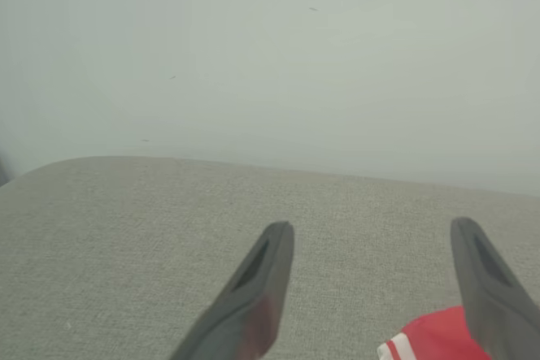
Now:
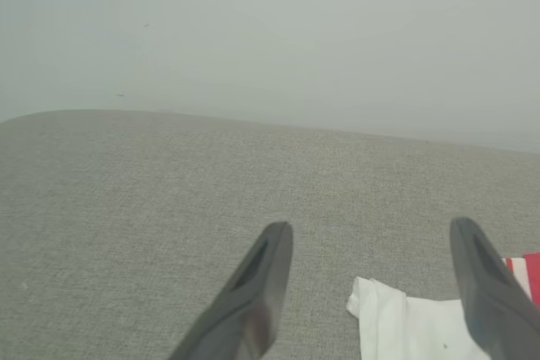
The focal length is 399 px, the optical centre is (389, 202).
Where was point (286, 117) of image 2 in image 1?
[300, 161]
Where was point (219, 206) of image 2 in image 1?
[243, 251]
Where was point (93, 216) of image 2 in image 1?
[129, 260]
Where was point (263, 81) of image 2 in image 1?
[279, 128]
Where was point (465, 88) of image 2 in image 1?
[469, 134]
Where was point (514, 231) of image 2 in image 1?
[515, 273]
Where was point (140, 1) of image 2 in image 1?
[169, 56]
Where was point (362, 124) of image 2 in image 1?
[371, 167]
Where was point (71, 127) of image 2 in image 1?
[105, 174]
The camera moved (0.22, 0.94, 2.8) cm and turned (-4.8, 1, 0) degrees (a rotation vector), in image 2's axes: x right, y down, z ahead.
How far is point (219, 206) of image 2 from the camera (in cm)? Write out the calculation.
In image 1: (243, 251)
Lens distortion: small
Corrected for the turn = (243, 251) rotated by (4.8, -1, 0) degrees = (236, 218)
Parallax in x = 236 - 219 = 17 px
Pixels from centre = 236 - 389 = -153 px
Depth = (focal length * move right - pixels from centre * move ahead) / parallax = (399 * 0.22 - (-153) * 2.8) / 17 = (87.78 - (-428.4)) / 17 = 516.18 / 17 = 30.4 cm
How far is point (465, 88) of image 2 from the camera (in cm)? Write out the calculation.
In image 1: (469, 134)
Lens distortion: small
Corrected for the turn = (469, 134) rotated by (4.8, -1, 0) degrees = (463, 99)
Parallax in y = 99 - 88 = 11 px
Pixels from centre = 99 - 202 = -103 px
Depth = (focal length * move down - pixels from centre * move ahead) / parallax = (399 * 0.94 - (-103) * 2.8) / 11 = (375.06 - (-288.4)) / 11 = 663.46 / 11 = 60.3 cm
